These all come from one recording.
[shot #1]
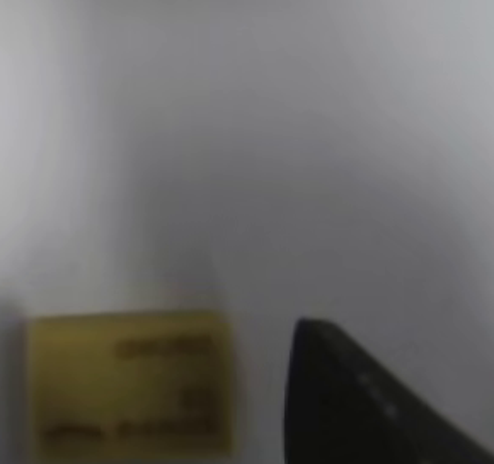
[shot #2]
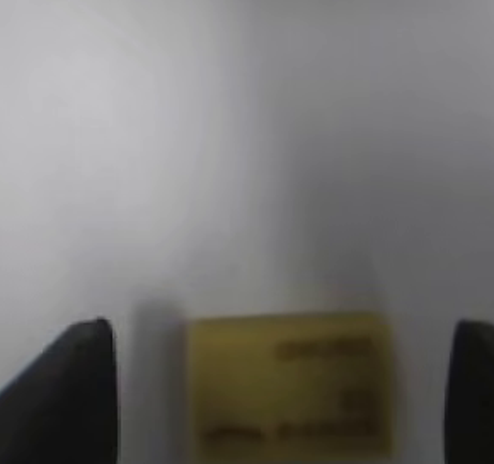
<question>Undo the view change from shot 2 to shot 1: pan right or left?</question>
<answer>Left.</answer>
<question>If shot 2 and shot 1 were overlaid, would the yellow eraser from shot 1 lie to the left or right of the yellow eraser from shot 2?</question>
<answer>Left.</answer>
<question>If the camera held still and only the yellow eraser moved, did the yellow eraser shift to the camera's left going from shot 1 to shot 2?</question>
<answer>No.</answer>
